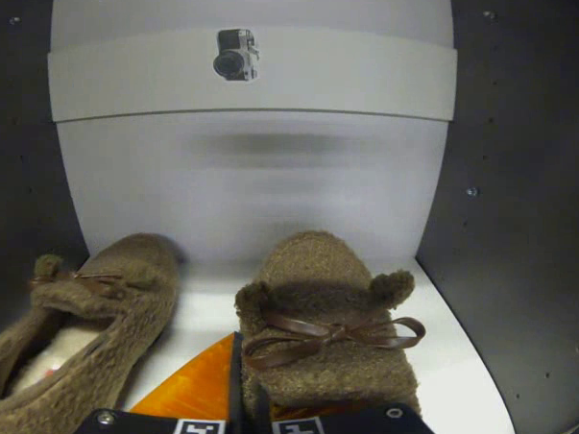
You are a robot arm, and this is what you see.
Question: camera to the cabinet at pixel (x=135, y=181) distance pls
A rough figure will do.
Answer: The camera is 22 cm from the cabinet at pixel (x=135, y=181).

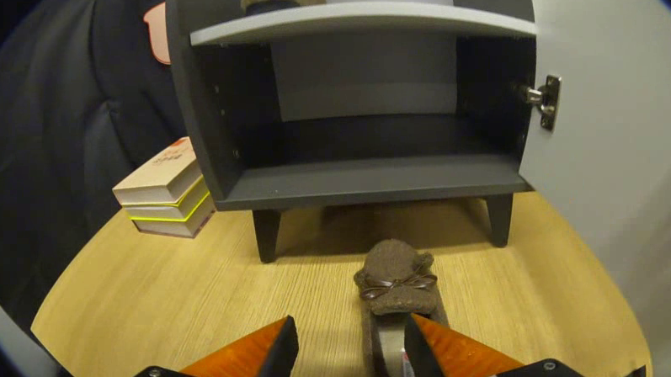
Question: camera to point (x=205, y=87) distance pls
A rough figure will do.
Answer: The camera is 22 cm from point (x=205, y=87).

